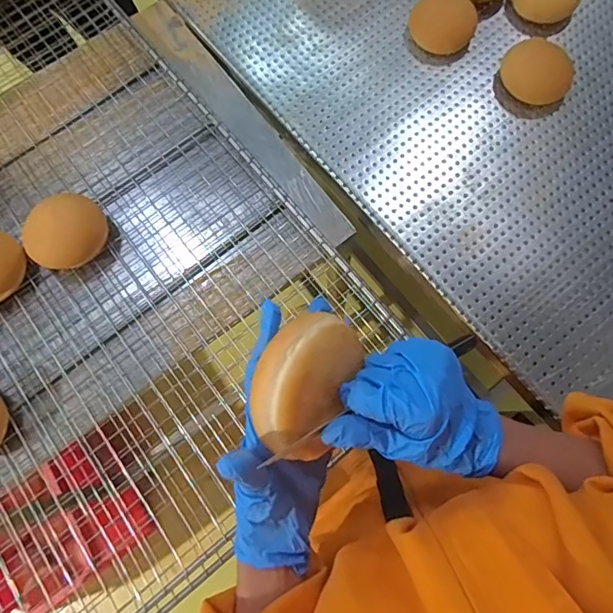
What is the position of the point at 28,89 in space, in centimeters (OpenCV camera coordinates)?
(-41.9, -32.8, 68.9)

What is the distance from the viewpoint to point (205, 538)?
533mm

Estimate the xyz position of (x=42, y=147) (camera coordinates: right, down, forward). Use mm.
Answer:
(-379, -230, 664)

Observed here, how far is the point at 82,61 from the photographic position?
700 mm

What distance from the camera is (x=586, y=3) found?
27.54 inches

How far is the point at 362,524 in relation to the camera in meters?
0.456

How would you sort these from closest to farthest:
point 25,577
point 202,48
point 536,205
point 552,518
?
point 552,518 → point 25,577 → point 536,205 → point 202,48

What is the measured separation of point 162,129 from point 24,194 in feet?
0.696

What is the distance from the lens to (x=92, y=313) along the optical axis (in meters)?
0.606

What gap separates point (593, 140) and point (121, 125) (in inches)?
26.76

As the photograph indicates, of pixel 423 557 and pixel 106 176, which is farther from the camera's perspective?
pixel 106 176

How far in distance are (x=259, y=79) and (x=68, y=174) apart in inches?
12.11

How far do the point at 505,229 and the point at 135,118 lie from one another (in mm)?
544

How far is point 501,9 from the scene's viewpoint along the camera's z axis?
0.703 metres

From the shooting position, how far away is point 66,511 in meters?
0.552

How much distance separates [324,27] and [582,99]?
0.404 metres

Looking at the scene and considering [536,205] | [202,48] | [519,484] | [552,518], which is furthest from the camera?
[202,48]

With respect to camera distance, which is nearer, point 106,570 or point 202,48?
point 106,570

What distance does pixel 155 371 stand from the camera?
58.5 cm

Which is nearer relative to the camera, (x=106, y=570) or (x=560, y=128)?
(x=106, y=570)

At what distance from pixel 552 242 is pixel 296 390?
0.471 meters

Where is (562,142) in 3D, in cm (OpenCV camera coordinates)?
(36.4, -23.4, 64.5)

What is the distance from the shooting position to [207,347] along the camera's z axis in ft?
1.936
